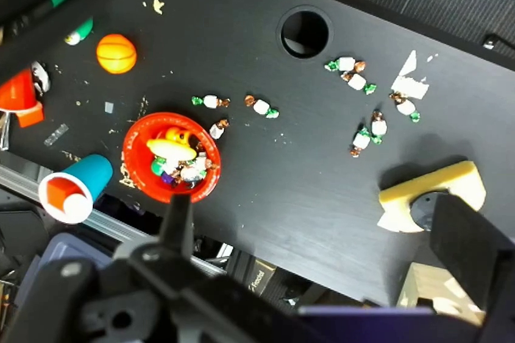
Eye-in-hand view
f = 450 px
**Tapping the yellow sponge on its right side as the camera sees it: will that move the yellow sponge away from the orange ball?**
no

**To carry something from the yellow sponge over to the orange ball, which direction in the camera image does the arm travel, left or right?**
left

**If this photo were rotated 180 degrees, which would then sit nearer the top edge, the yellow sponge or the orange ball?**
the yellow sponge

